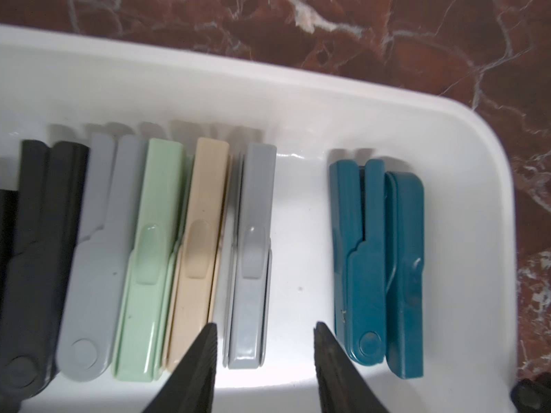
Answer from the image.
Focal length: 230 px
Query: Work out how far the grey pliers at (251, 250) is from the camera's viewpoint. Answer in mm. Number only.
Result: 149
Query: Report the depth value at the spot at (221, 22). Answer in mm. Number only.
Result: 185
Query: Determine whether the black stapler at (39, 250) is positioned at a distance of less than 70 mm from the camera. Yes or no?
Result: No.
Query: I'd like the distance from the camera to the mint stapler at (150, 250). Answer in mm. Number only.
Result: 136
Query: Would the spot at (377, 206) be farther from the viewpoint than the box at (400, 103)? Yes or no?
Result: Yes.
